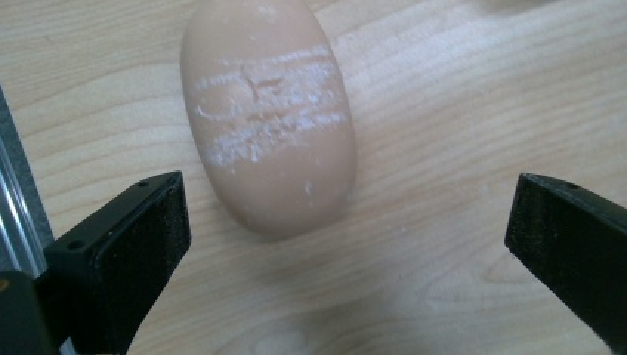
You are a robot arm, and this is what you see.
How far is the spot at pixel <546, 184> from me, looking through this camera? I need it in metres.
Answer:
0.078 metres
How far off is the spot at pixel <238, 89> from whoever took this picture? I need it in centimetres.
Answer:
10.7 centimetres
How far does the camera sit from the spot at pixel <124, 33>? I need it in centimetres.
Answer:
13.3 centimetres
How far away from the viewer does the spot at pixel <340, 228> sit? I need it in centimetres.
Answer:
13.7 centimetres
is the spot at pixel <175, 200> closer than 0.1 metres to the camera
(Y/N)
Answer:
Y
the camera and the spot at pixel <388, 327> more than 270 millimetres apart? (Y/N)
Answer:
N
